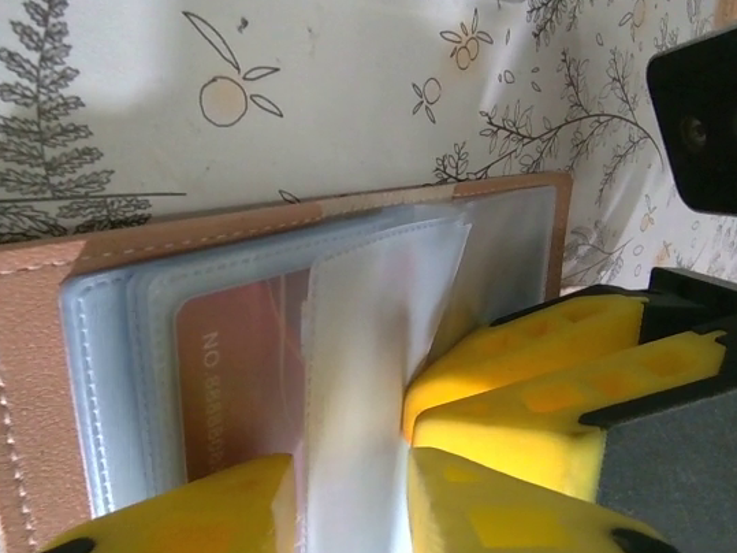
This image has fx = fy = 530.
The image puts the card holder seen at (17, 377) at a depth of 7.1cm.
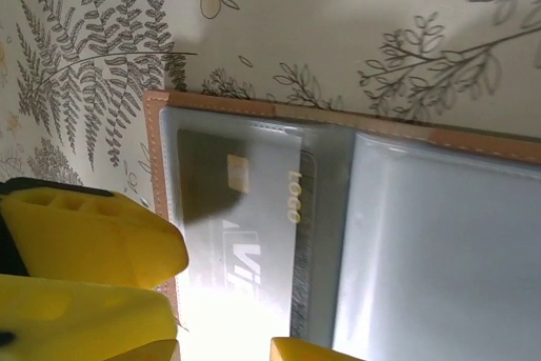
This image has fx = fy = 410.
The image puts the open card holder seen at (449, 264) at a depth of 9.1cm.
